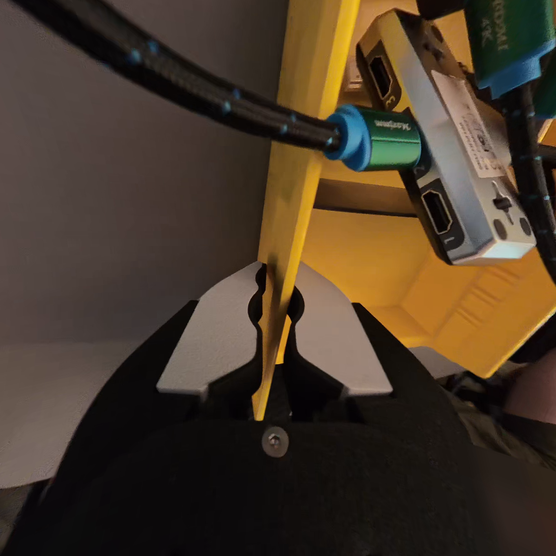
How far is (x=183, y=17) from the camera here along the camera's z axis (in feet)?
0.377

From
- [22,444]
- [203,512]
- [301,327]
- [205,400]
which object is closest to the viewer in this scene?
[203,512]

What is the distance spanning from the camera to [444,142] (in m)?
0.080

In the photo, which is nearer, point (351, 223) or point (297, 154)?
point (297, 154)

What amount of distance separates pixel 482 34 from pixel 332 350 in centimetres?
11.1

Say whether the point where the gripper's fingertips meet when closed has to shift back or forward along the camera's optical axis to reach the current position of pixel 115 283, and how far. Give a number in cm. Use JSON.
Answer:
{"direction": "forward", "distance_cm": 3.5}

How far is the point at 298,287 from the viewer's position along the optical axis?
0.339 feet

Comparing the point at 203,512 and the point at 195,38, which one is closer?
the point at 203,512

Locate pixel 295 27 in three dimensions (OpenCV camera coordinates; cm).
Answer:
(0.8, -11.0, 10.3)

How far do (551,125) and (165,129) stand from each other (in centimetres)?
26.0

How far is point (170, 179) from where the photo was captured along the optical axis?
15.1 cm

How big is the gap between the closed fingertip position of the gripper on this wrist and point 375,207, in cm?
7.6

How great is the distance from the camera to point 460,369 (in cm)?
44.6

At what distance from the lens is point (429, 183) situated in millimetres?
83

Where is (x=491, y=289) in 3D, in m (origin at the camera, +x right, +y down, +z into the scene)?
(0.180, 0.010, 0.196)

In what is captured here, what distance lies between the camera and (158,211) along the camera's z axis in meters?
0.160

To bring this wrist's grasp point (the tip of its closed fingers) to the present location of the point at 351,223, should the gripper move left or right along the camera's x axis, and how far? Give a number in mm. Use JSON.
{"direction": "right", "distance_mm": 65}

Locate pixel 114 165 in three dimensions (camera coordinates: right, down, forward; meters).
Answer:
(-0.098, -0.067, 0.140)

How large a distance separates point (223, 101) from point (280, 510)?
0.080m

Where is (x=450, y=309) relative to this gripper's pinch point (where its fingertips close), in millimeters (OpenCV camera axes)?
(168, 39, 82)

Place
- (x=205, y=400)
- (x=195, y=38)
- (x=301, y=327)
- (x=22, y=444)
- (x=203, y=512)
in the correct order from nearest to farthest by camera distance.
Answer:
(x=203, y=512) < (x=205, y=400) < (x=301, y=327) < (x=195, y=38) < (x=22, y=444)

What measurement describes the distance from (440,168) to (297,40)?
81 mm

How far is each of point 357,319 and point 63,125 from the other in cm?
17.8

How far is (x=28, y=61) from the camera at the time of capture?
4.32 inches

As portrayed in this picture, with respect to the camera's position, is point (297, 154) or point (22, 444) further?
point (22, 444)

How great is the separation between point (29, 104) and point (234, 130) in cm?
10.2

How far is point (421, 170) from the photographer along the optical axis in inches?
3.30
